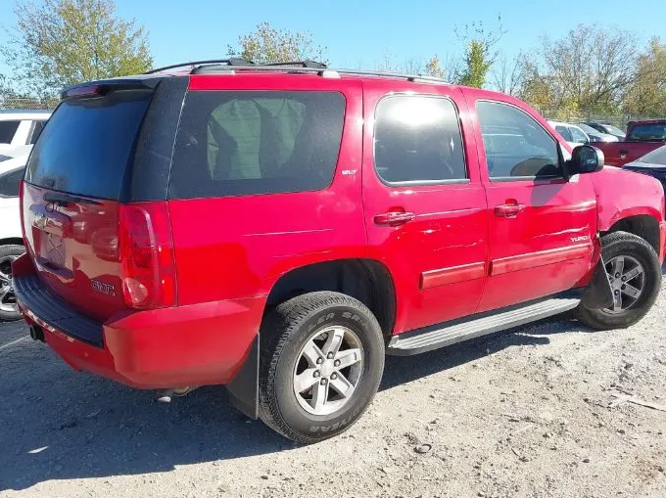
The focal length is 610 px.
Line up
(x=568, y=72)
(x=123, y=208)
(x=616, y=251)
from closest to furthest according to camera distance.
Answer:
(x=123, y=208) < (x=616, y=251) < (x=568, y=72)

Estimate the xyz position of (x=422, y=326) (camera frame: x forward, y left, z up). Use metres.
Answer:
(3.74, -0.55, -0.47)

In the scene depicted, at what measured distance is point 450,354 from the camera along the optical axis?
463 centimetres

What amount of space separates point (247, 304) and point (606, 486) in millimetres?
1930

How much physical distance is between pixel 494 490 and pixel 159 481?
5.33 ft

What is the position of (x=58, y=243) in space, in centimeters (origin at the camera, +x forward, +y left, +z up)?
(315, 141, 3)

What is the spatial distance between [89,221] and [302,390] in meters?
1.37

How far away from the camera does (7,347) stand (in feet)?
15.5

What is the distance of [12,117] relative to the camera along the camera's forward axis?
26.0 feet

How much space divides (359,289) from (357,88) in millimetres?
1147

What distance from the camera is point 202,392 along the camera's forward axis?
3.98 m

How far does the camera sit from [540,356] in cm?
456

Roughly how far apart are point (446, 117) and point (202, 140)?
1.64 metres

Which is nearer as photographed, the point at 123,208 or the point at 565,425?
the point at 123,208

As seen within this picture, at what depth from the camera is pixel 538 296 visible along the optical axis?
4.38 meters

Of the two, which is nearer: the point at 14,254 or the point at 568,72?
the point at 14,254

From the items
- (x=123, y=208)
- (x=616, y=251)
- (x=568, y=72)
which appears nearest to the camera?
(x=123, y=208)

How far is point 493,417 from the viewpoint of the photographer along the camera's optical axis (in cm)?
364

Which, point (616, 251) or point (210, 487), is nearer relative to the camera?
point (210, 487)

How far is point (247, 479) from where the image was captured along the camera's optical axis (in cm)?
303

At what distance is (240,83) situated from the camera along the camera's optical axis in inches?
119

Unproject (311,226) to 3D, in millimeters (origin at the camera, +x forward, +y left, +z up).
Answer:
(3076, 106, 113)

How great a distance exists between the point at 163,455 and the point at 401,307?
1530 millimetres
